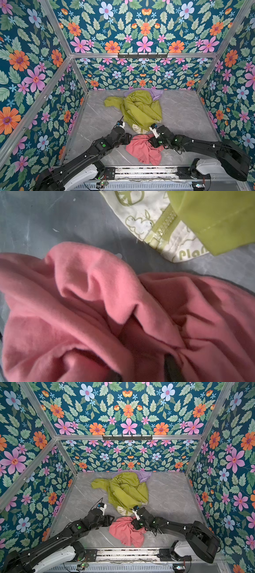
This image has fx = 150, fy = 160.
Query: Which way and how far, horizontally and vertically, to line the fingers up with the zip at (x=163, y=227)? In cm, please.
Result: right: 2.1 cm, then up: 6.4 cm
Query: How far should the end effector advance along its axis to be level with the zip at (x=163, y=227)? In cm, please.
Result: ~8.0 cm
